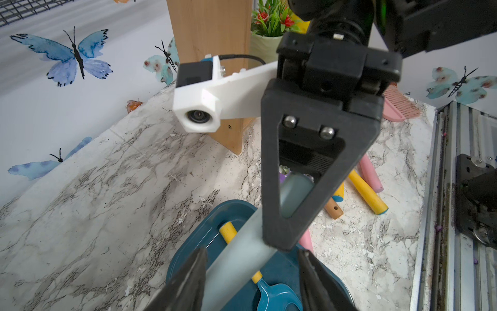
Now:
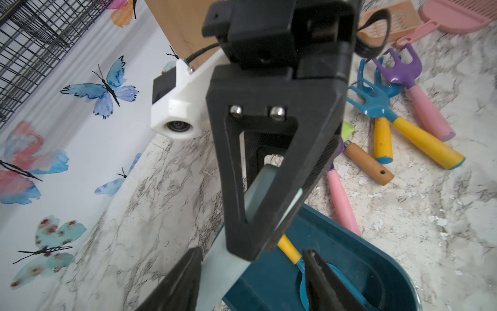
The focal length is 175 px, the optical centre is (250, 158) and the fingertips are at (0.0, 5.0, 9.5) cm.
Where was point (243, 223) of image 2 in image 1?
[282, 218]
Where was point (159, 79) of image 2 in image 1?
[188, 67]
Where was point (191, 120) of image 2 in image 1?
[216, 115]
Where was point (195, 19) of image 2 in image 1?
[215, 33]
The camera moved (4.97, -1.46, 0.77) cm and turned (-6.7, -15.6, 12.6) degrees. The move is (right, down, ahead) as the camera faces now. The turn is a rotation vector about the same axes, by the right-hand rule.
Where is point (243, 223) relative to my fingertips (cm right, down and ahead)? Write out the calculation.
Match in image 1: (282, 218)
Lens distortion: small
Corrected for the turn = (282, 218) rotated by (6.7, 15.6, -12.6) degrees = (344, 186)
Shift in x = 344 − 243 = 101 px
Pixels from centre = 344 − 250 = 94 px
Depth = (focal length × move right − pixels from centre × move ahead) ÷ shift = (175 × 4.97 − 94 × 0.77) ÷ 101 = (869.75 − 72.38) ÷ 101 = 797.37 ÷ 101 = 7.9 cm
Right of the camera = (x − centre x) × depth ÷ focal length = (243 − 250) × 7.9 ÷ 175 = -0.3 cm
Down from the camera = (y − centre y) × depth ÷ focal length = (223 − 158) × 7.9 ÷ 175 = 2.9 cm
From the fingertips = (right, down, depth) − fingertips = (-0.3, 2.9, 7.9) − (0.0, 5.0, 9.5) = (-0.3, -2.1, -1.6) cm
Is that point where the fingertips would close? no
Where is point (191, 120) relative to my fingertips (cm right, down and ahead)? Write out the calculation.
Match in image 1: (216, 115)
Lens distortion: small
Corrected for the turn = (216, 115) rotated by (6.7, 15.6, -12.6) degrees = (253, 97)
Shift in x = 253 − 191 = 62 px
Pixels from centre = 253 − 250 = 3 px
Depth = (focal length × move right − pixels from centre × move ahead) ÷ shift = (175 × 4.97 − 3 × 0.77) ÷ 62 = (869.75 − 2.31) ÷ 62 = 867.44 ÷ 62 = 14.0 cm
Right of the camera ≈ -4.8 cm
Down from the camera ≈ -2.9 cm
From the fingertips = (right, down, depth) − fingertips = (-4.8, -2.9, 14.0) − (0.0, 5.0, 9.5) = (-4.8, -7.9, 4.5) cm
Is that point where the fingertips would close? no
